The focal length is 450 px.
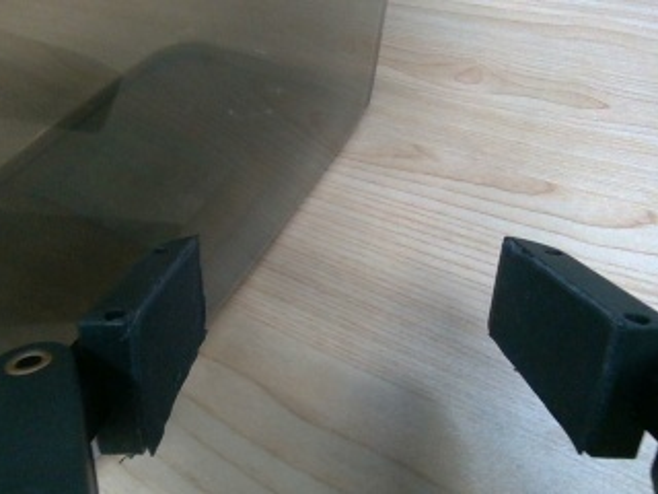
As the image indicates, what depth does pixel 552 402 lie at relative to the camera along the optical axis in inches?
3.24

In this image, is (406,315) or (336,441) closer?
(336,441)

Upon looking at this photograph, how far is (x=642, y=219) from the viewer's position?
0.159 m

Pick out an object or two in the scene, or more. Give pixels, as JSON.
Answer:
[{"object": "box wall", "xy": [75, 155]}]

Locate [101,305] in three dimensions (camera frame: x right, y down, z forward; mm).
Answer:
(-36, 9, 68)

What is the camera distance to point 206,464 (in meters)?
0.114

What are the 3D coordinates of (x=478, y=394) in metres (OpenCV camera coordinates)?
(0.040, 0.040, 0.124)

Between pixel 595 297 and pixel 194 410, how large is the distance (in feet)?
0.331

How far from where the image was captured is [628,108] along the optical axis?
0.194 meters

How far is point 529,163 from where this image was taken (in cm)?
17.6

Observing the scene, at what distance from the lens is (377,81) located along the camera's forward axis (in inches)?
8.27

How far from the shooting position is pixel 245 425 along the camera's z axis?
12.0cm

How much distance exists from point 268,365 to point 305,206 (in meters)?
0.062

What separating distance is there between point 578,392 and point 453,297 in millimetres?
67

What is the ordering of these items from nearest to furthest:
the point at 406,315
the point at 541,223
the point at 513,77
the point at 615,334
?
the point at 615,334 → the point at 406,315 → the point at 541,223 → the point at 513,77

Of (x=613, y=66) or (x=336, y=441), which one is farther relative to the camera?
(x=613, y=66)

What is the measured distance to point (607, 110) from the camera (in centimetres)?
19.4

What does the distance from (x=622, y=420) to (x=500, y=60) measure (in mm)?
190
